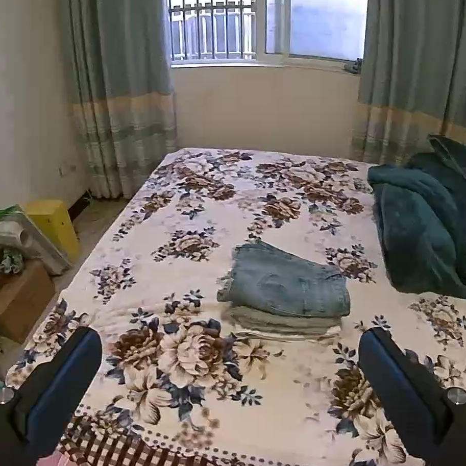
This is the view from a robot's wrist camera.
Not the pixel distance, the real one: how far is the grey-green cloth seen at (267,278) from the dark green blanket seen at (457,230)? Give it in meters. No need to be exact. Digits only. 0.78
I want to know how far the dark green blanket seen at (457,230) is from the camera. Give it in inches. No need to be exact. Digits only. 37
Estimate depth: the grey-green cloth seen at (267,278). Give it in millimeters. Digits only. 822
